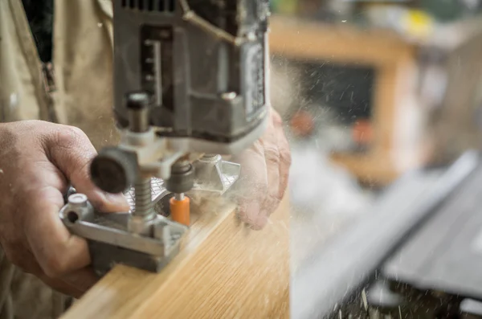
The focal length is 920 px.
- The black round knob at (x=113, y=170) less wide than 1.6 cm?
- No
